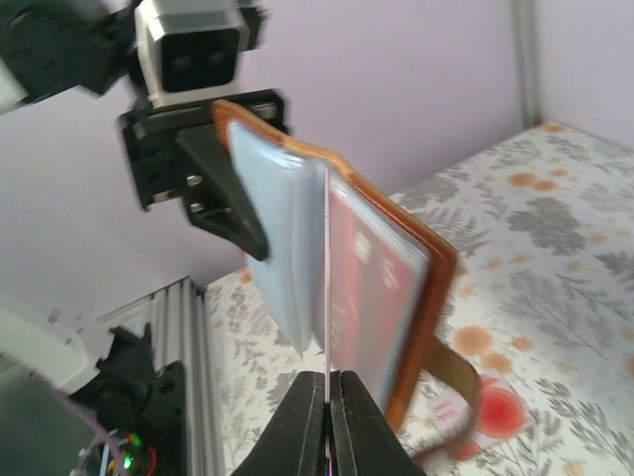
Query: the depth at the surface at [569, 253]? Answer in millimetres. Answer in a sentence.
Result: It's 534 millimetres away.
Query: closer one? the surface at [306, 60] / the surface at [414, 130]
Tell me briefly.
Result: Closer: the surface at [306, 60]
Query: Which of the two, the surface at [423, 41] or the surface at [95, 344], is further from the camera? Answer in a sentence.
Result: The surface at [423, 41] is further.
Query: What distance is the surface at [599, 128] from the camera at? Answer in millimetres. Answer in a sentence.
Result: It's 685 millimetres away.
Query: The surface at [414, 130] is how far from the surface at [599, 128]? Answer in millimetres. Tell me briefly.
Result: Roughly 300 millimetres.
